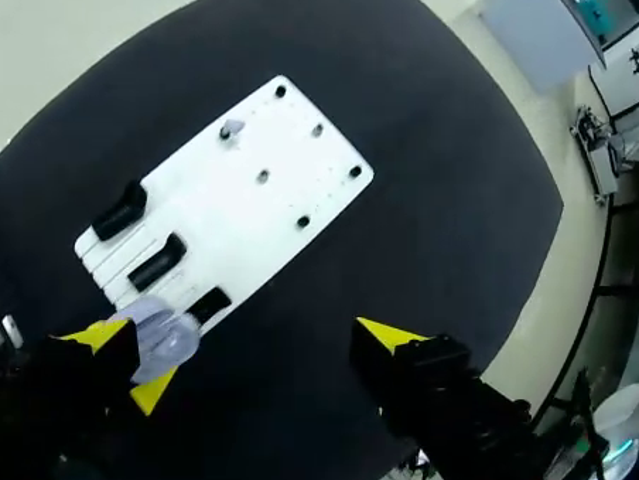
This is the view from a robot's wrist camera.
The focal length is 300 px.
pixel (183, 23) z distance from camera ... 11.2 in.
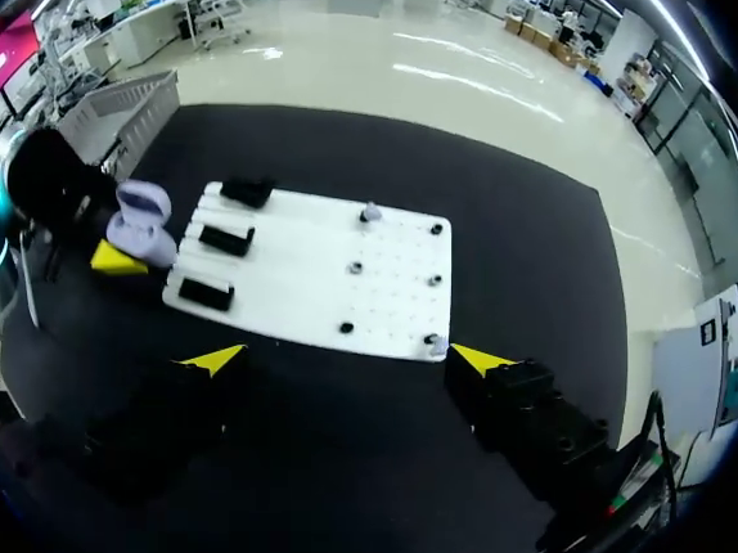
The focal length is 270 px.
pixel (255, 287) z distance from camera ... 9.7 in.
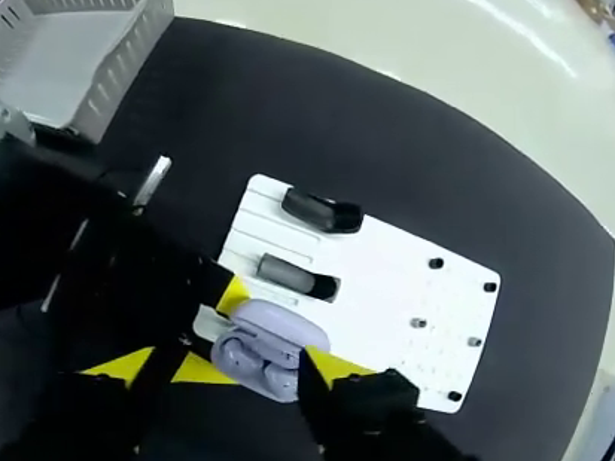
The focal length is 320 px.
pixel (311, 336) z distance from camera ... 5.3 in.
